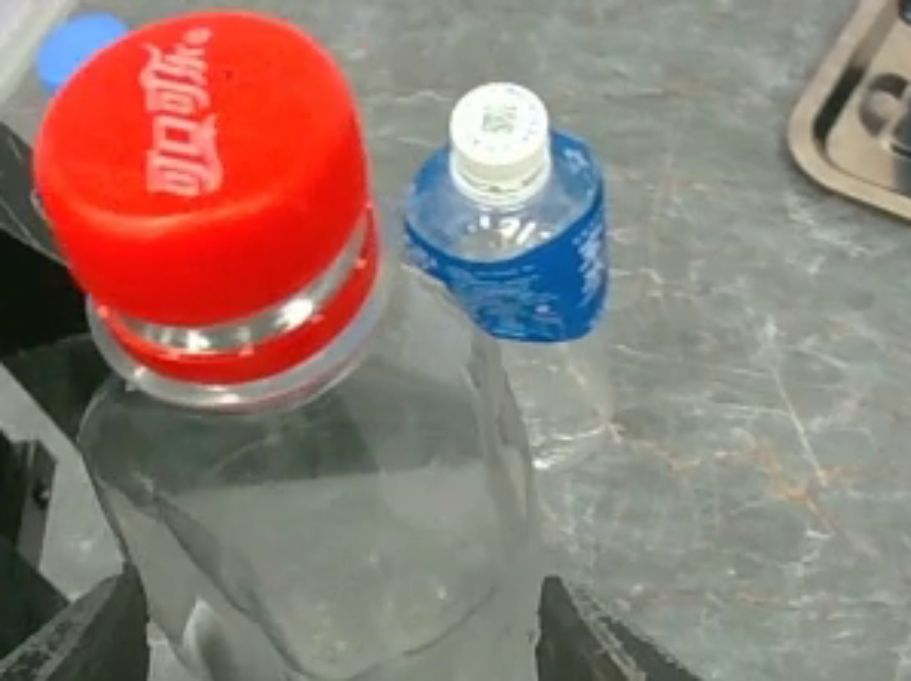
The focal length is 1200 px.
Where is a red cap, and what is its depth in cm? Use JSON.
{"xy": [200, 157], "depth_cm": 10.0}
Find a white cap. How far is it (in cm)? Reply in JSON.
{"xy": [499, 126], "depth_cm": 36.2}
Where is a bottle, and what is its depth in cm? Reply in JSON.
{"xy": [304, 441], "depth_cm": 13.0}
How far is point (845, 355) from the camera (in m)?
0.537
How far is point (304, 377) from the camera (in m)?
0.119
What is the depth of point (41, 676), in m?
0.109
